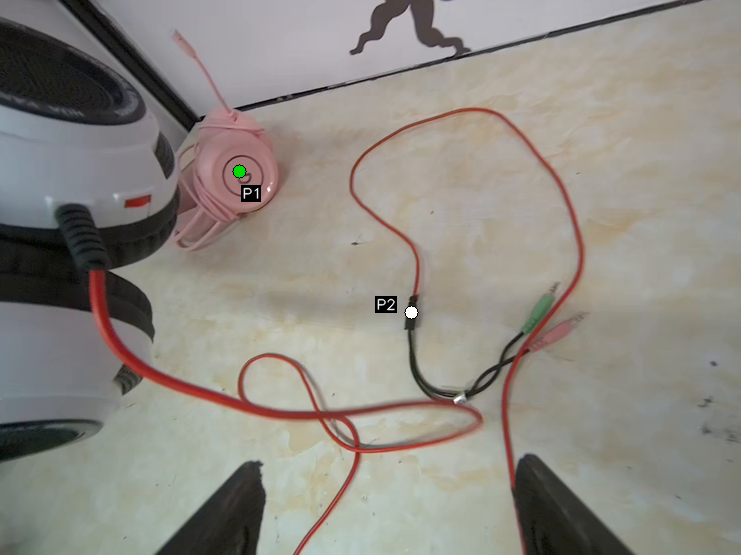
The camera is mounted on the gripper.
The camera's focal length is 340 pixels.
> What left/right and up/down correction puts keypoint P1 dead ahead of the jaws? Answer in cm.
Left by 19.0 cm / up by 1.2 cm.
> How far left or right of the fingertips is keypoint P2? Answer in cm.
Right by 2.4 cm.
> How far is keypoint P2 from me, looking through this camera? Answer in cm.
30.0 cm.
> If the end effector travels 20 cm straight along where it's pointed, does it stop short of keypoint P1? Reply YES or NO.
YES.
